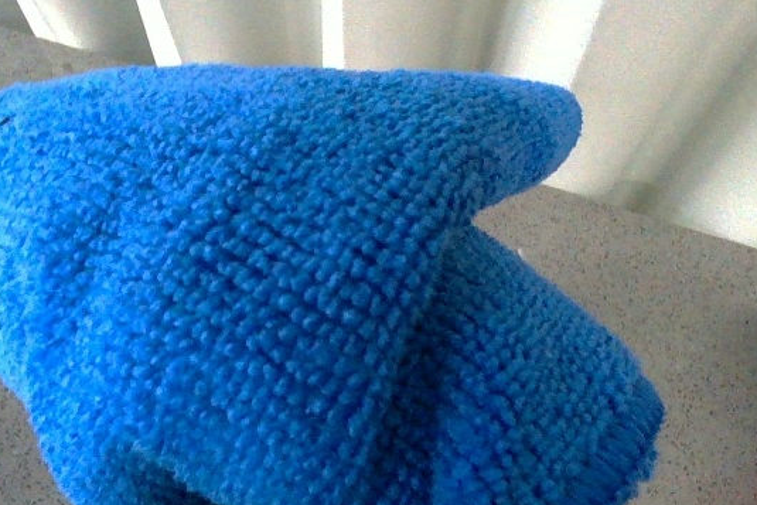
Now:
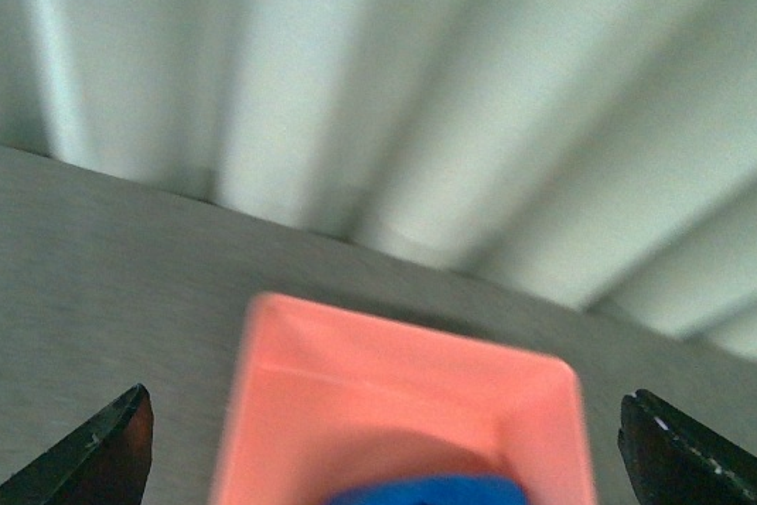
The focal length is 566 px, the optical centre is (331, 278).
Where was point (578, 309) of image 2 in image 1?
out of view
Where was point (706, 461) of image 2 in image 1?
on the gripper
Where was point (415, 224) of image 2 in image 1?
out of view
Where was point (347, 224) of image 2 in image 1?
out of view
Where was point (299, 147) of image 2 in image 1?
out of view
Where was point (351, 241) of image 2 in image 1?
out of view
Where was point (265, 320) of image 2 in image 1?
out of view
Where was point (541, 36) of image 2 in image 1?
out of view
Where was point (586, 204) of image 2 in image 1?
out of view
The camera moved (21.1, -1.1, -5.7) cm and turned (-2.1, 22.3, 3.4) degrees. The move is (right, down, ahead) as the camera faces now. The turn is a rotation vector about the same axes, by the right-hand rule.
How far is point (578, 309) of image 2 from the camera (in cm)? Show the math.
Same point in image 1: out of view, so can't triangulate
Depth by eye: about 60.2 cm
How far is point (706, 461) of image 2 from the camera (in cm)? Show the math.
Same point in image 1: it moves with the camera, so can't triangulate
Depth by eye: about 7.9 cm
